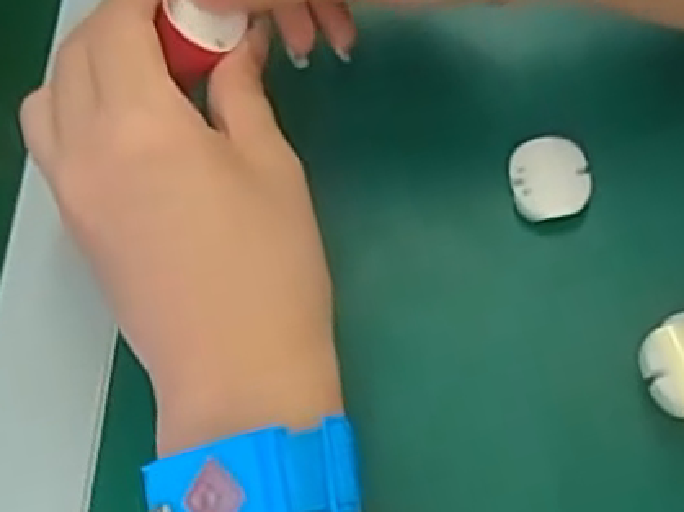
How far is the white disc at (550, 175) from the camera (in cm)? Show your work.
Endpoints: (549, 135), (549, 225)
Actual size ≈ 2.9 cm
Size in the image = 225 − 135 = 90 px
Focal length ≈ 1090 px
Distance = focal length × actual size ÷ size in the image = 1090 × 2.9 ÷ 90 = 35.1 cm
